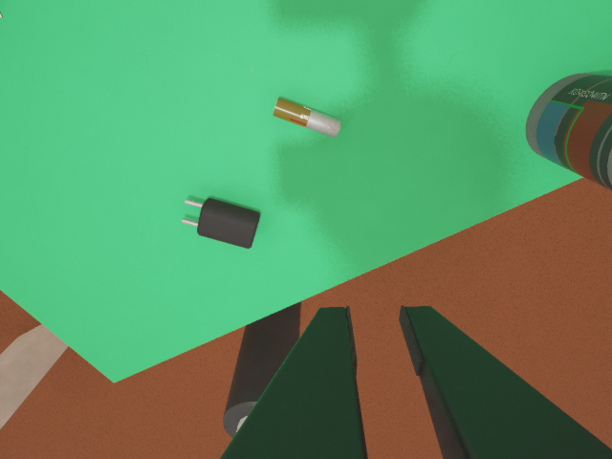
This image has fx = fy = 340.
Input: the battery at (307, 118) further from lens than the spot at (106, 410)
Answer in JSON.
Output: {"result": false}
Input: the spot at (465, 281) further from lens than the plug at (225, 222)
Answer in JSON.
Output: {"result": true}
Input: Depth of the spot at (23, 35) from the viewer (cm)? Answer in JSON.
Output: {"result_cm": 24.5}
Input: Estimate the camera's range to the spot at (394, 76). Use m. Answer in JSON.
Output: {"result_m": 0.252}
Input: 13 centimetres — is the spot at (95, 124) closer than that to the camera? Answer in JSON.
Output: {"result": false}
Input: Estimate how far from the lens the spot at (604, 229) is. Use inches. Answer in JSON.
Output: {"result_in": 42.1}
